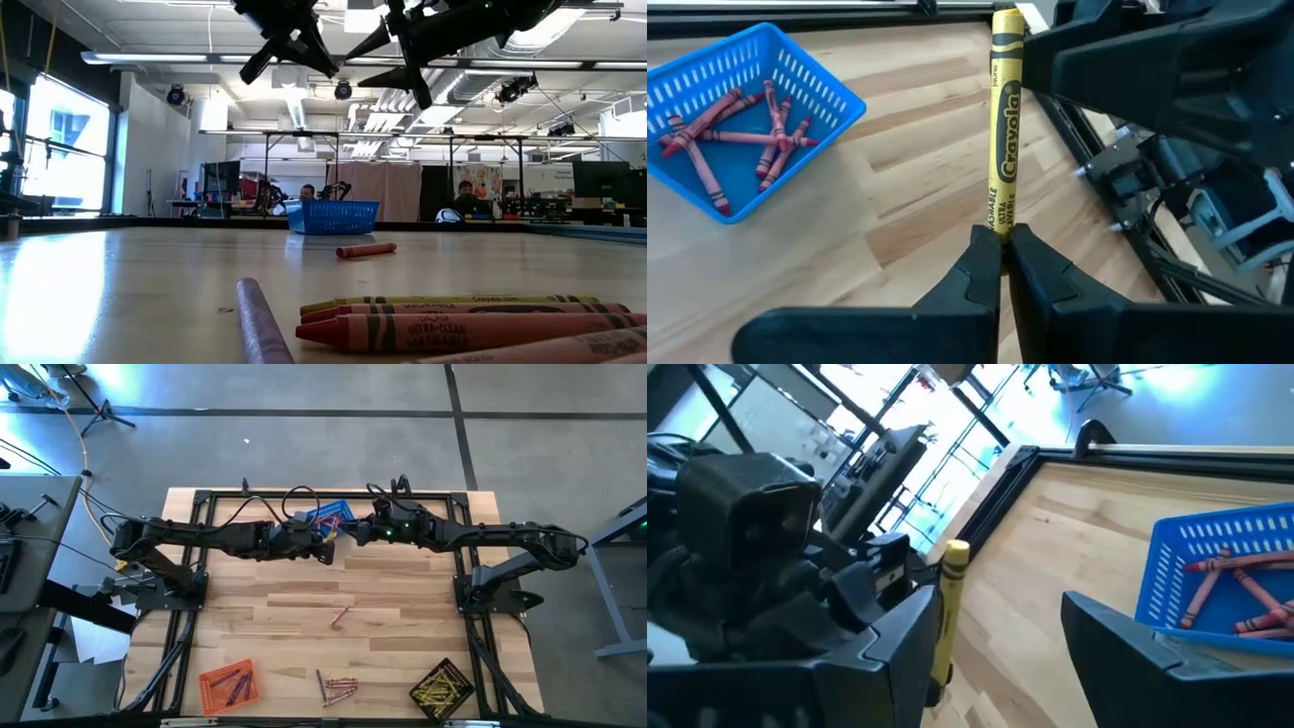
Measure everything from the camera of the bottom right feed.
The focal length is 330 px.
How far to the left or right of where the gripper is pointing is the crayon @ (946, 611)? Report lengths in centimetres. 2.2 to the left
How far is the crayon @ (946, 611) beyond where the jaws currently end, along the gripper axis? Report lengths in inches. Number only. 0.4
